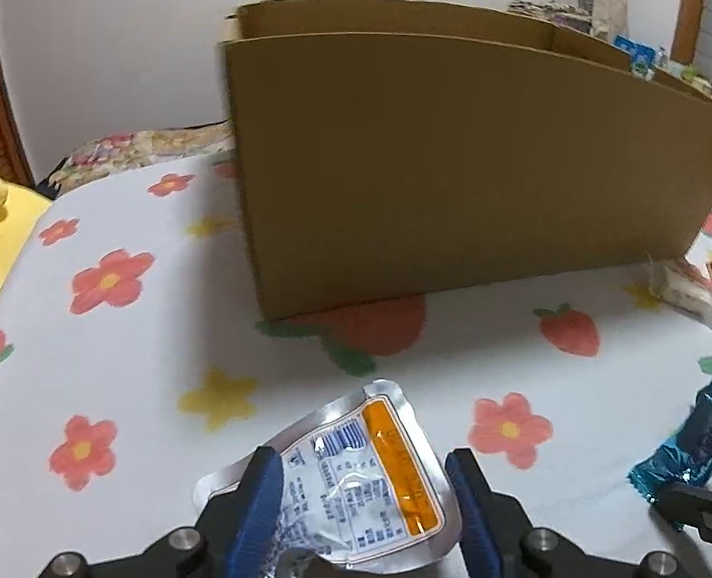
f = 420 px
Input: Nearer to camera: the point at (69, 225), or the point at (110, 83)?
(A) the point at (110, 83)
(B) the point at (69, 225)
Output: B
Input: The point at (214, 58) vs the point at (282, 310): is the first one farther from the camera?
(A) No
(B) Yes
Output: B
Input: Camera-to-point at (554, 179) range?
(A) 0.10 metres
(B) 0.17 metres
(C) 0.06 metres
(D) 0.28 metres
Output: B
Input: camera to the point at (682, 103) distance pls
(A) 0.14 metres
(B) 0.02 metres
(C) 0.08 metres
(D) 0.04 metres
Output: A
